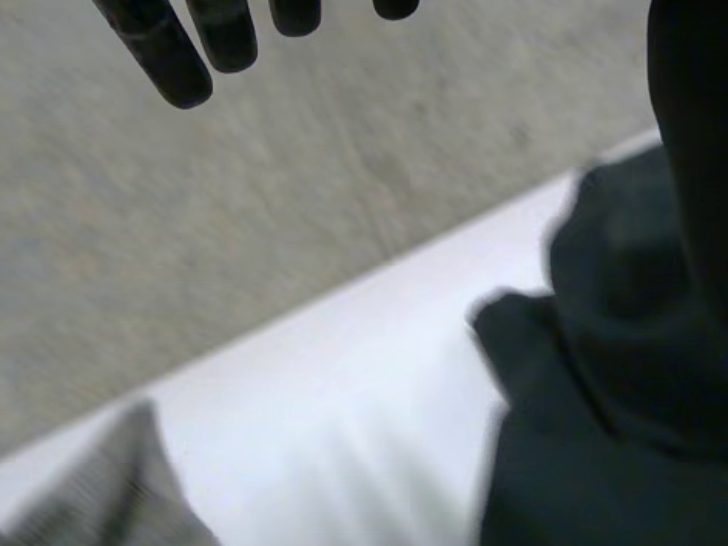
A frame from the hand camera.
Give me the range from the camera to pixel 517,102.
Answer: I'd estimate 0.754 meters.
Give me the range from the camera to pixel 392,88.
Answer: I'd estimate 0.703 meters.
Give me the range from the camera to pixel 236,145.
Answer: I'd estimate 0.665 meters.
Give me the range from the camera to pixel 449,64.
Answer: I'd estimate 0.717 meters.
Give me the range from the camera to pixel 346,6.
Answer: I'd estimate 0.667 meters.
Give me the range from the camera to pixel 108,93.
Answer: I'd estimate 0.618 meters.
